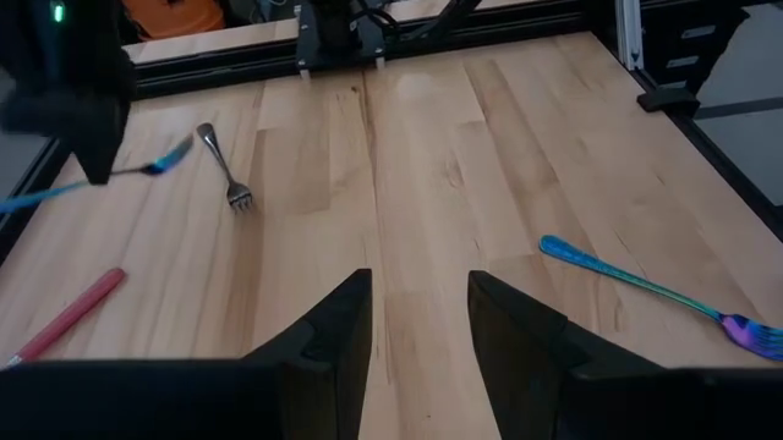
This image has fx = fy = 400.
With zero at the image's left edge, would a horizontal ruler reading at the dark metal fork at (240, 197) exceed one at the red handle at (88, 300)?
yes

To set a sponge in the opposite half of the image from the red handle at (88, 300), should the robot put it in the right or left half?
right

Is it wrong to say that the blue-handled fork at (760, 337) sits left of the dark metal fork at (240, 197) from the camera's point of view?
yes

